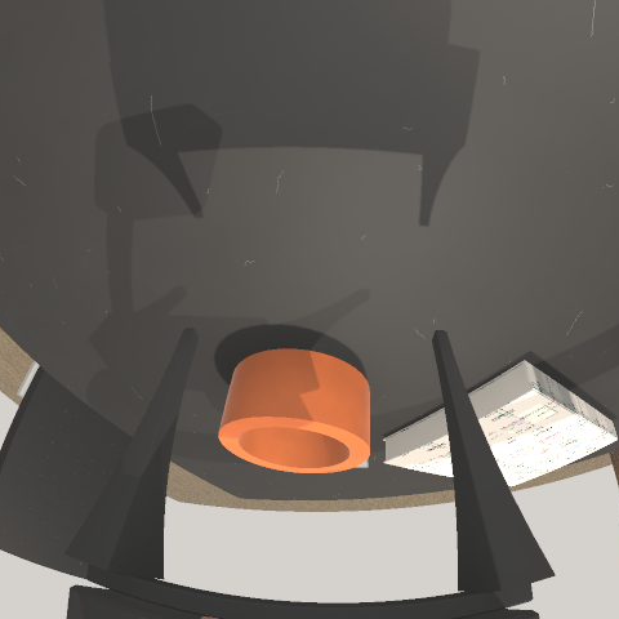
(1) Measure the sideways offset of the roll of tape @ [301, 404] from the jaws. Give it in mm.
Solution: 13 left
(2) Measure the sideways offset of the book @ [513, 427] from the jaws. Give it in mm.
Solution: 146 right
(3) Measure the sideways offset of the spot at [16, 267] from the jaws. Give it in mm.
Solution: 224 left
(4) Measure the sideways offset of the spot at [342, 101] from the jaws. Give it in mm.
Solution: 12 right
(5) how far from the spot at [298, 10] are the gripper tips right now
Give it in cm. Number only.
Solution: 12.0
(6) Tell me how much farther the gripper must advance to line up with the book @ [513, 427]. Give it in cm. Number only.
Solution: 1.7
